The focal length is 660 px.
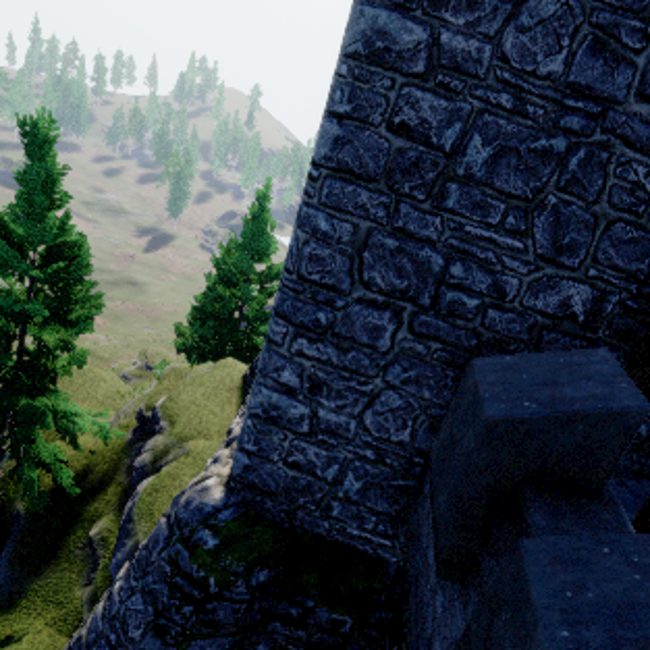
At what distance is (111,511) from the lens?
16295 mm

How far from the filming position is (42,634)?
44.9 ft

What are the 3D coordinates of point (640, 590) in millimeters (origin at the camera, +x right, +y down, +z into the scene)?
(1716, 1443, 3399)

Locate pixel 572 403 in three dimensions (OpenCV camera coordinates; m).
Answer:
(2.08, 0.69, 5.56)

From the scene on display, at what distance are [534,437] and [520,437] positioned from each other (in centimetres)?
12

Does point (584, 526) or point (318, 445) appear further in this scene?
point (318, 445)

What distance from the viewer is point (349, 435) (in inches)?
387

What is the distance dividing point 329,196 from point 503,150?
2.17 meters

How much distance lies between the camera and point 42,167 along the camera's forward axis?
47.1 ft

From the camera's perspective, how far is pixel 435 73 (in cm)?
828

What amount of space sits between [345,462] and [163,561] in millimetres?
3492

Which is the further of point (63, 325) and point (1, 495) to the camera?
point (1, 495)

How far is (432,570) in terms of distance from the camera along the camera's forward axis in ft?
24.0

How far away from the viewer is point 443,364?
9258 millimetres

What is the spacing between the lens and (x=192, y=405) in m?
18.7

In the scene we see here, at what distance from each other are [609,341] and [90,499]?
44.1 ft

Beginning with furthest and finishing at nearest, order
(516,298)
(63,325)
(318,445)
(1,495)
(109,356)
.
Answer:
(109,356) → (1,495) → (63,325) → (318,445) → (516,298)

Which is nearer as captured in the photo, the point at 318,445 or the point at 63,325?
the point at 318,445

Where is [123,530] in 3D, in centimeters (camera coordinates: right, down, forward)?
(-441, 453, 1398)

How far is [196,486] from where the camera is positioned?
426 inches

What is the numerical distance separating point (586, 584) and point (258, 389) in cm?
696

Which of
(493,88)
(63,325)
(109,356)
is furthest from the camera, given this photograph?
(109,356)

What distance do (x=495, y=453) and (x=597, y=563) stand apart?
2.00 m
